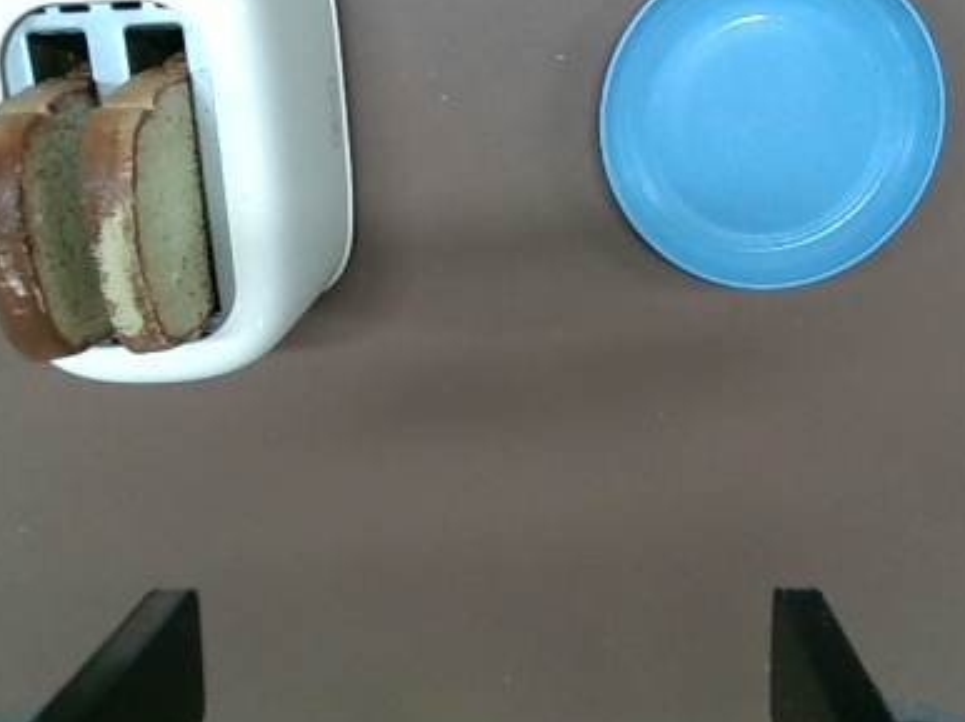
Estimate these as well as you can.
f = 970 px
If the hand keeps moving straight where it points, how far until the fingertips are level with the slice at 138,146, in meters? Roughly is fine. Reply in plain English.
Counting only the direction the gripper points, the slice at 138,146 is ahead of the jaw tips by 0.20 m.

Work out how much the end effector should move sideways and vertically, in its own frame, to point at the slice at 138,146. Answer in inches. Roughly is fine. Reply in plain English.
The in-plane displacement from the gripper axis to the slice at 138,146 amounts to 6 in left and 3 in up.

